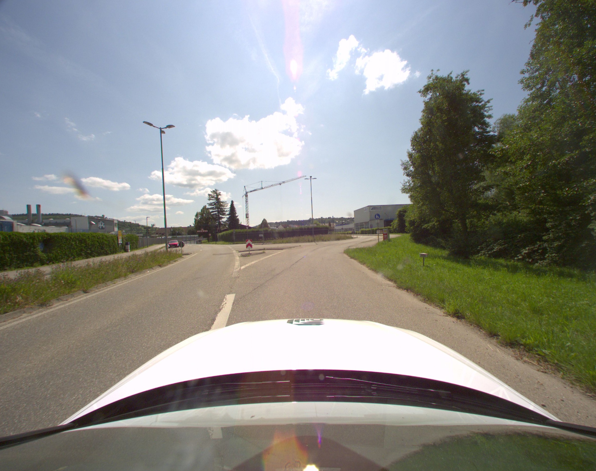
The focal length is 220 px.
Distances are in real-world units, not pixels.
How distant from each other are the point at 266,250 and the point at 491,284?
1937 centimetres

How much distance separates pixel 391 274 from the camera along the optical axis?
7.16 m

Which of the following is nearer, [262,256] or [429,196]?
[429,196]

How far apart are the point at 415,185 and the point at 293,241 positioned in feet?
72.0

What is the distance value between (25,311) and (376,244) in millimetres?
21939

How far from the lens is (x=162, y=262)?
12383 millimetres

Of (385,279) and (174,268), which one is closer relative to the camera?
(385,279)

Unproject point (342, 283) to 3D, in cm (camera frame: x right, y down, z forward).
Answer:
(125, 150, 687)

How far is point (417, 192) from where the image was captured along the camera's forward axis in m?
13.6

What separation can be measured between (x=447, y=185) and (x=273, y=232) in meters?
35.7

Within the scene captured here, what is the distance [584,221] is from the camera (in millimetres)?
10707

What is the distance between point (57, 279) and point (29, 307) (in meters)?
1.68

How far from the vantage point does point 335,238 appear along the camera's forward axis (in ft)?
119

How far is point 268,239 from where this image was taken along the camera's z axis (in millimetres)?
45368

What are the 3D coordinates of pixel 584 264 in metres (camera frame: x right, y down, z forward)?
(11.94, 1.28, 9.45)

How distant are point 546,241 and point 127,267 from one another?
70.4 ft

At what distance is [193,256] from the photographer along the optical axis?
20059 millimetres

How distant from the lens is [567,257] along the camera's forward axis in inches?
402

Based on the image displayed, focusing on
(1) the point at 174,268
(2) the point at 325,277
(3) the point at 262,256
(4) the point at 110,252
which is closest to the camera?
(2) the point at 325,277

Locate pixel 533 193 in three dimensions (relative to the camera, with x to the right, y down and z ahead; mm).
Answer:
(12781, -2200, 12300)

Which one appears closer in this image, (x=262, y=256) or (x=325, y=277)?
(x=325, y=277)

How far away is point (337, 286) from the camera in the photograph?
21.2ft

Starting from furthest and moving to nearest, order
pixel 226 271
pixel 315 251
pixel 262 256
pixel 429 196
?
1. pixel 315 251
2. pixel 262 256
3. pixel 429 196
4. pixel 226 271
